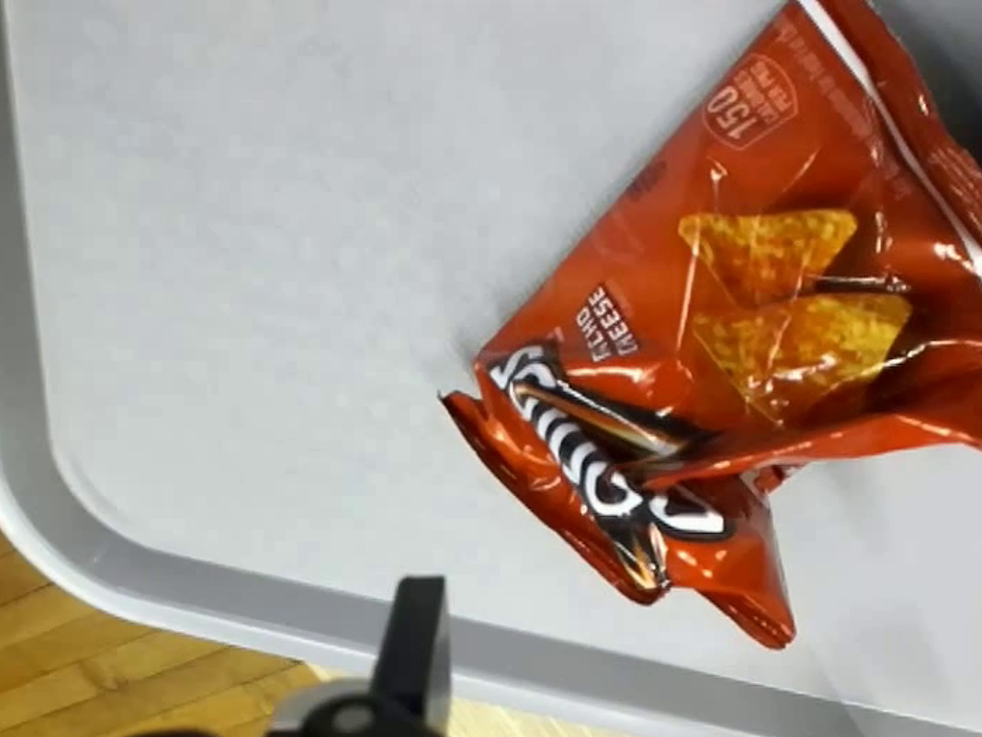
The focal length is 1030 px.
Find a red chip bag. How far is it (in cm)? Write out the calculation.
Location: (782, 321)
Edges: (606, 577), (975, 166)
Apparent size = sqrt((975 - 606)^2 + (577 - 166)^2) = 552 px
Real size: about 12.1 cm
Distance from the camera = focal length * real size / apparent size = 1030 * 12.1 / 552 = 22.6 cm
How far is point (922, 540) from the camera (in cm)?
29.5
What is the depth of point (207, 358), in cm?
30.5
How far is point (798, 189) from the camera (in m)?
0.227
